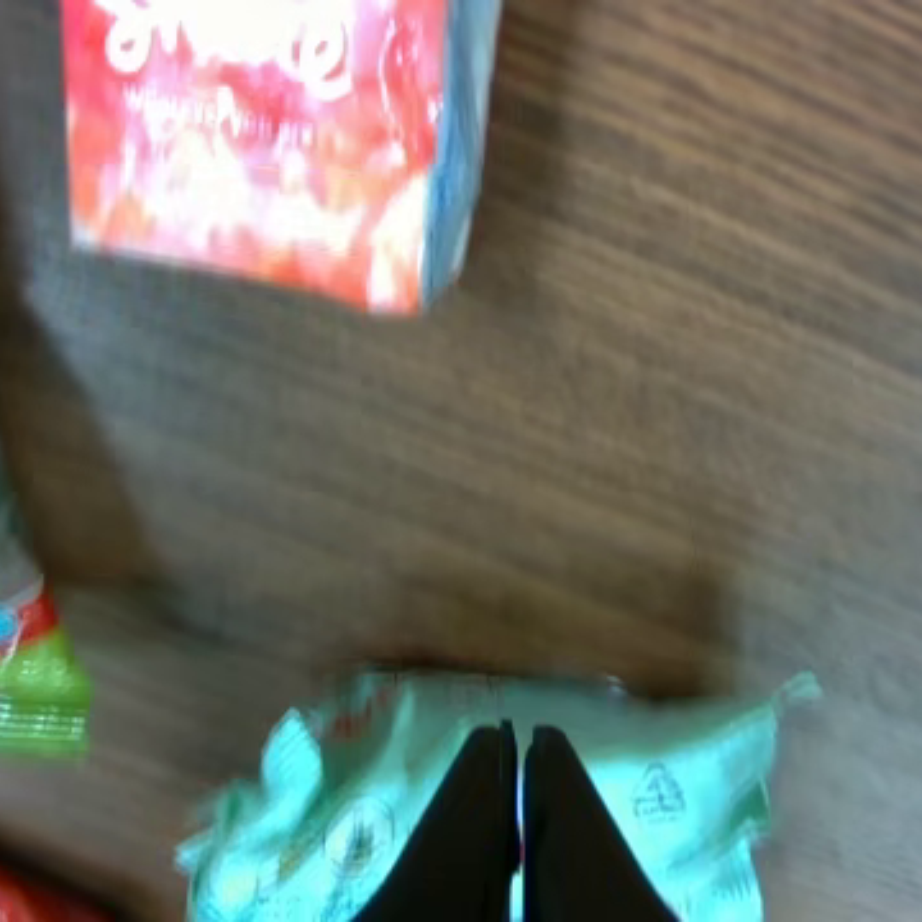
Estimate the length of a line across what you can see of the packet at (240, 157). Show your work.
Actual span ≈ 5.4 cm
Endpoints: (70, 157), (482, 157)
Apparent span = 482 − 70 = 412 px
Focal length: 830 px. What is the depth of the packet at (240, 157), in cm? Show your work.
Distance from the camera = focal length × actual span ÷ apparent span = 830 × 5.4 ÷ 412 = 10.9 cm
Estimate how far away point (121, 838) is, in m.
0.211
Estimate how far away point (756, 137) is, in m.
0.126
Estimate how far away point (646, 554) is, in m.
0.160
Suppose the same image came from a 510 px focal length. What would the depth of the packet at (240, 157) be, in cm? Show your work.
Distance from the camera = focal length × actual span ÷ apparent span = 510 × 5.4 ÷ 412 = 6.7 cm
